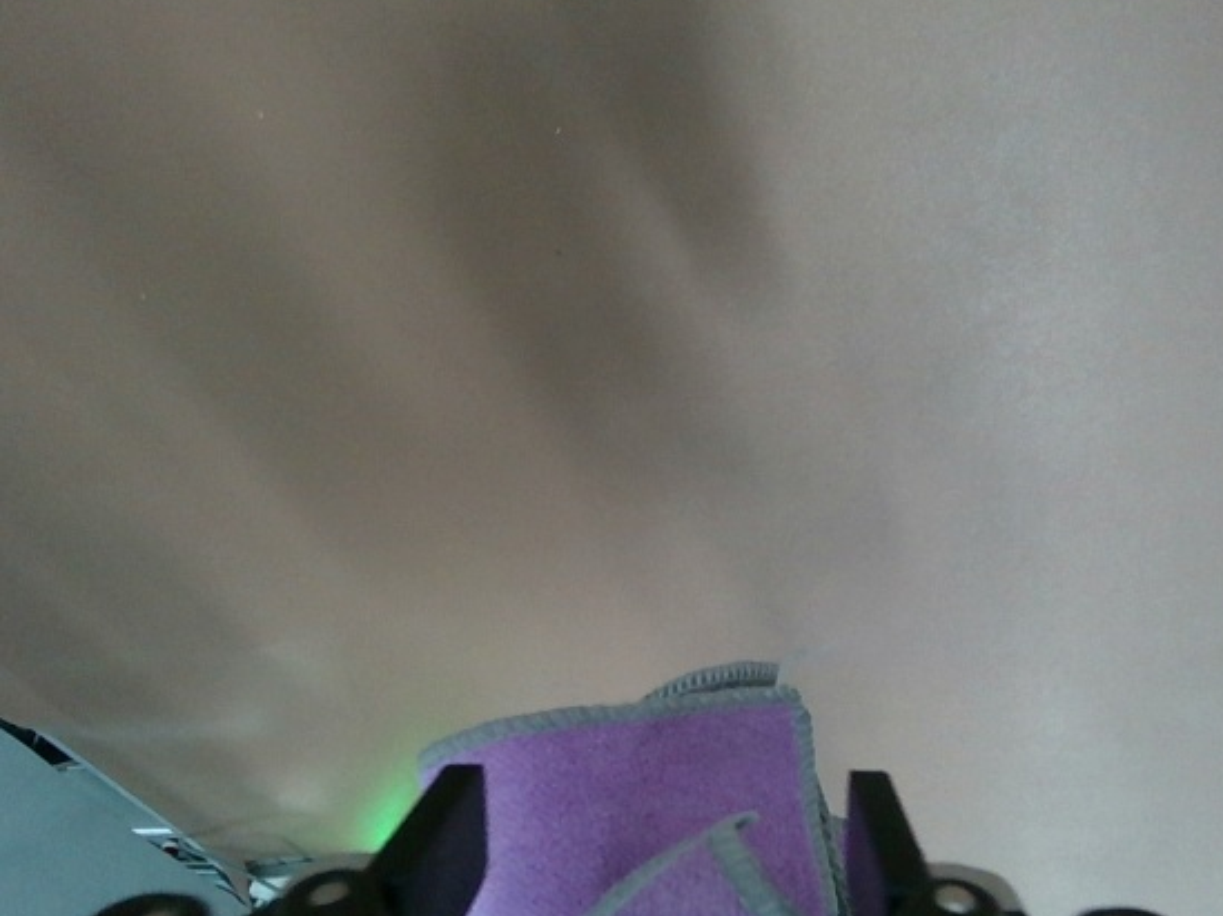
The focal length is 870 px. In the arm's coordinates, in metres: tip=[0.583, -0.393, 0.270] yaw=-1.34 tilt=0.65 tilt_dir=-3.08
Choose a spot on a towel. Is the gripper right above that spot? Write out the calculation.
Towel: at (660, 897)
Where the gripper would land: (665, 837)
Offset right in the picture ≈ 0.001 m
Offset up in the picture ≈ -0.001 m
Picture right, in the arm's axes = (cos(yaw), sin(yaw)) = (cos(-1.34), sin(-1.34)) = (0.229, -0.973)
Picture up, in the arm's axes = (-sin(yaw), cos(yaw)) = (0.973, 0.229)
Move = offset right × picture right + offset up × picture up = 0.001 × (0.229, -0.973) + (-0.001) × (0.973, 0.229) = (-0.001, -0.001) m
New position = tip + move = (0.583, -0.393) + (-0.001, -0.001) = (0.582, -0.394) m
Length of the move = √((-0.001)² + (-0.001)²) = 0.001 m
Lined up (within 0.02 m)? 0.001 < 0.02, so yes
